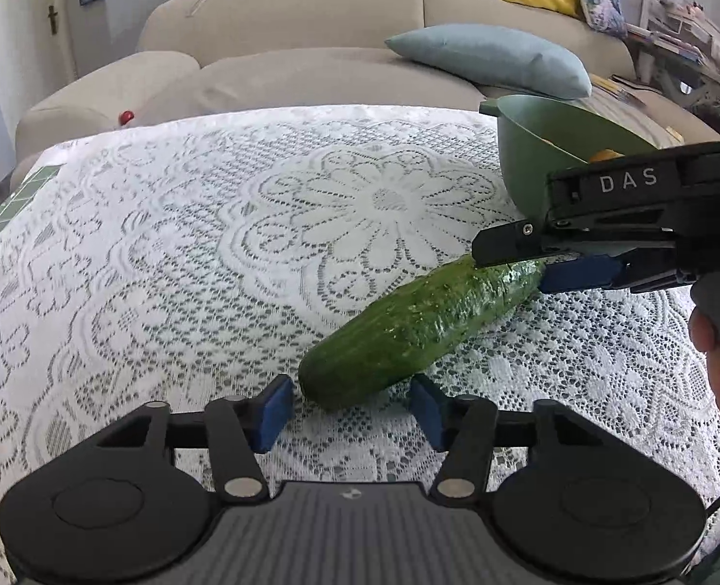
Input: For point column 81, row 278 and point column 40, row 336, which is farther from the camera?
Output: point column 81, row 278
Input: which one closer to camera, point column 156, row 396 or point column 460, row 3?
Output: point column 156, row 396
Input: So how far away from us is point column 207, row 32 in this picture?
Output: 0.897 metres
Input: Is point column 364, row 8 at a shallower depth than point column 159, row 264?
Output: no
Input: how far between point column 364, row 8 and point column 207, row 32
Output: 0.527 metres
Input: Please compute the straight-line distance between point column 40, row 336 and point column 159, row 264.
Output: 0.108 metres
